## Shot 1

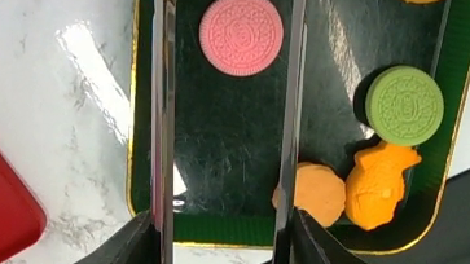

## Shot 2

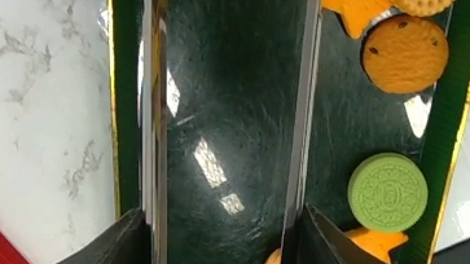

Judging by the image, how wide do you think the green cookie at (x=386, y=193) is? 4.5 centimeters.
